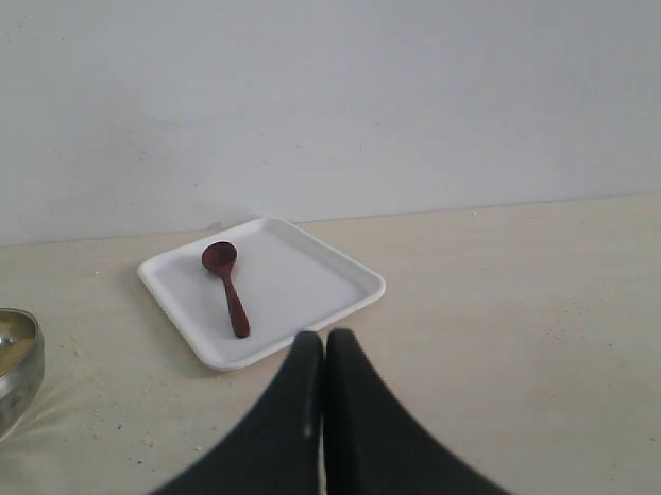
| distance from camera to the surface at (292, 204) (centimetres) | 69.4 |
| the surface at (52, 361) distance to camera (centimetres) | 48.9 |
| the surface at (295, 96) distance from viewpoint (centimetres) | 62.0 |
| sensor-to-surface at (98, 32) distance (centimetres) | 59.0 |
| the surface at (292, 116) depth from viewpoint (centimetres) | 63.3 |
